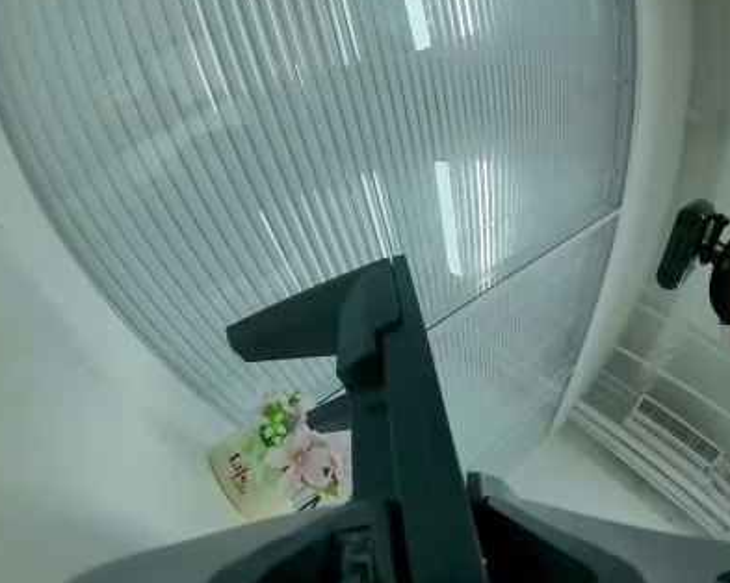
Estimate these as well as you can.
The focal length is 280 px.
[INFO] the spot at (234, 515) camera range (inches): 11
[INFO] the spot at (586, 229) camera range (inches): 34
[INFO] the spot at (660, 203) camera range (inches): 49
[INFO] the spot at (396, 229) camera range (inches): 22
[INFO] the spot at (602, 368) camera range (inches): 84
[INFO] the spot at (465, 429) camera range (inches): 40
